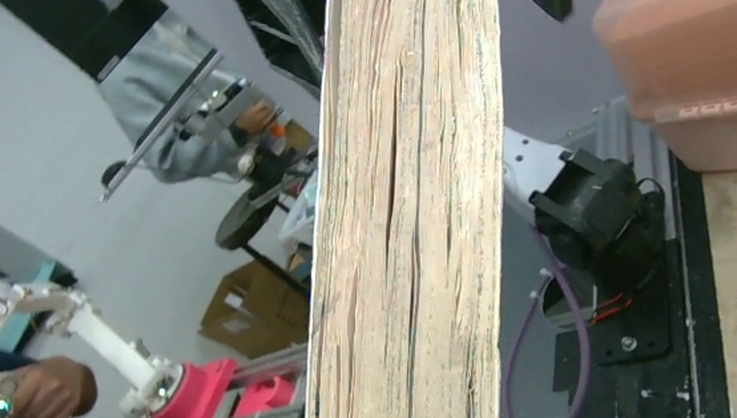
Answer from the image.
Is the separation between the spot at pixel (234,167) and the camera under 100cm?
no
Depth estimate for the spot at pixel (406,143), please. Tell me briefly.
It's about 8.0cm away.
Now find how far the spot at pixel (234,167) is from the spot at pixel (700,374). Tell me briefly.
~142.7cm
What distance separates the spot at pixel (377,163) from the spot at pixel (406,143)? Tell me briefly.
Approximately 0.5cm.
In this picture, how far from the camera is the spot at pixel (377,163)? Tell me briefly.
About 8.0cm from the camera.
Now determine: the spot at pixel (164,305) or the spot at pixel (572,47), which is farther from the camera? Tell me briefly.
The farther one is the spot at pixel (164,305).
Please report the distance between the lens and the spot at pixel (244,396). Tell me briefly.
Around 98.3cm.
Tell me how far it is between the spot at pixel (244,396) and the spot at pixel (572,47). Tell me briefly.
About 74.9cm, straight-line.
